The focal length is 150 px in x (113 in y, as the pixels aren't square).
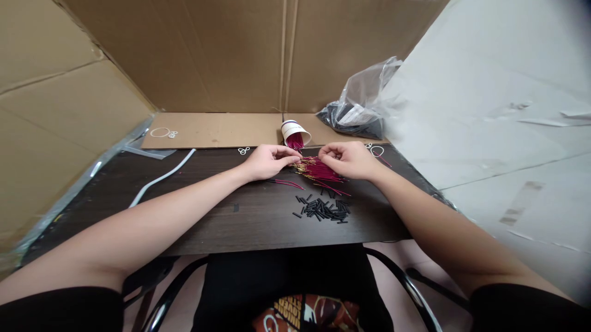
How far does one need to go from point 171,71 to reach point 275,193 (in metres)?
0.469

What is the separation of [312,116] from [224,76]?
0.294 metres

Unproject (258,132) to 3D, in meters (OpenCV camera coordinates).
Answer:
(-0.092, -0.133, 0.433)

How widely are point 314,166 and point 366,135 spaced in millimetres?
232

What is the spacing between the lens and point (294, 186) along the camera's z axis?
0.338m

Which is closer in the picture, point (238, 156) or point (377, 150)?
point (238, 156)

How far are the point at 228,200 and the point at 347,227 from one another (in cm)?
24.7

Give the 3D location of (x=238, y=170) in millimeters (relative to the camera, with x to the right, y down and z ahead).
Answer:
(-97, 9, 278)

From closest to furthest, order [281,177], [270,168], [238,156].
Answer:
1. [270,168]
2. [281,177]
3. [238,156]

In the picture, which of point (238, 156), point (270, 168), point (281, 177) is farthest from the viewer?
point (238, 156)

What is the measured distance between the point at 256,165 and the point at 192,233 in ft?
0.640

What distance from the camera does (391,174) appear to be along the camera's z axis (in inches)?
10.28

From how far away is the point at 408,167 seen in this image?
1.373 ft

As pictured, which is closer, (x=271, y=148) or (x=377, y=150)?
(x=271, y=148)

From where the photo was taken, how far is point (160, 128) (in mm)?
407

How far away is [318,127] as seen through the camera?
482mm

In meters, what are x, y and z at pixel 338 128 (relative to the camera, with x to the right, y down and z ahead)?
(0.143, -0.150, 0.437)

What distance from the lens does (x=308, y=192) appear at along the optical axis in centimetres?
33.0

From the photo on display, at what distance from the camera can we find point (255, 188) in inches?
12.85

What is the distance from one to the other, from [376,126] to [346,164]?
0.876 feet

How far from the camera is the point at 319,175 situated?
0.360 meters

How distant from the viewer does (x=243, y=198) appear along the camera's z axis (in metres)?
0.310

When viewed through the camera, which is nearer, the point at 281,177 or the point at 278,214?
the point at 278,214
